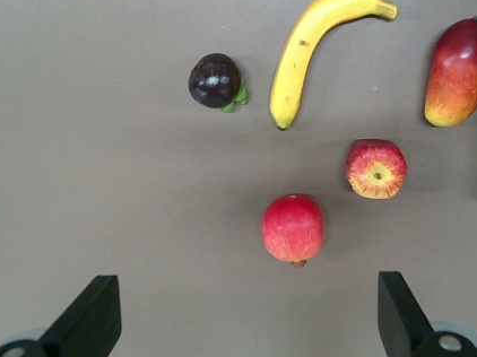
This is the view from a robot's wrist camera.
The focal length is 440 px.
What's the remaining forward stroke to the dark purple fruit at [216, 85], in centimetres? 32.6 centimetres
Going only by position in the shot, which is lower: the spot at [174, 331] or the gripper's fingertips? the spot at [174, 331]
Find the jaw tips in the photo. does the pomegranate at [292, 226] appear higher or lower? higher
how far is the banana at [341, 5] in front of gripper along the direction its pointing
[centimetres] 32.3 centimetres
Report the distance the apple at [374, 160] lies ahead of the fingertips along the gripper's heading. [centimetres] 30.9 centimetres
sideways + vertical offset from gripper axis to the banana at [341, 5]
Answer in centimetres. right by 7.7 centimetres, up by 15.6 centimetres
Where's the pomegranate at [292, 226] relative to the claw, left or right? right
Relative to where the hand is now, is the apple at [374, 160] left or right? right
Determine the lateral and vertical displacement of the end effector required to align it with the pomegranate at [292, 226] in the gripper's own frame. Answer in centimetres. right by 2.4 centimetres, down by 9.0 centimetres
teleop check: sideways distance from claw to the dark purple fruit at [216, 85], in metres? left by 0.059 metres
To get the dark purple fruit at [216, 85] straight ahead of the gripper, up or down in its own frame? up
